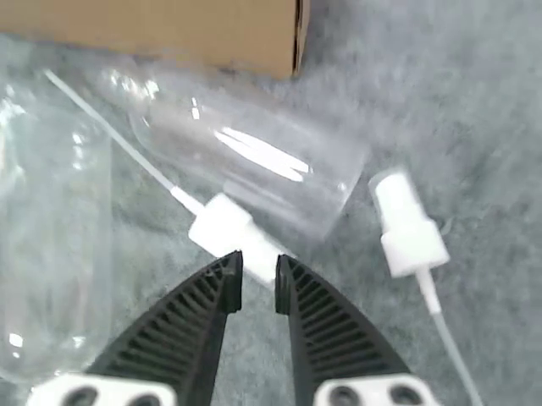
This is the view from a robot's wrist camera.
What's the depth to the spot at 124,188? Round it.
19 centimeters.
Looking at this photo, what's the depth of the spot at 89,99? Round it.
20 centimeters.
please estimate depth for the spot at 239,285
Round it.
13 centimeters.
Which of the spot at 514,70 and the spot at 193,41 is the camera farther from?
The spot at 514,70.
Can you estimate how far the spot at 239,285 is from the spot at 465,230? Round it.
12 centimeters.
Need depth of the spot at 465,230 from the camera. Round it.
18 centimeters.
how far between the spot at 104,72 and the spot at 124,188
Round it.
7 centimeters.
Give me the depth of the spot at 104,72. Round it.
21 centimeters.
